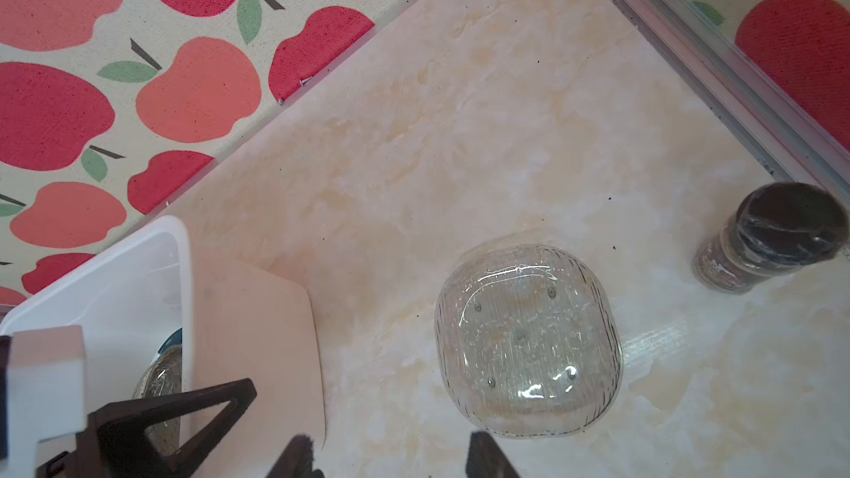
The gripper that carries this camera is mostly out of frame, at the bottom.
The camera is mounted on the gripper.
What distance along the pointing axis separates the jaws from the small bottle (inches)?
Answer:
4.2
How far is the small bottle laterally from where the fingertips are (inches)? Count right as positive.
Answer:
8.0
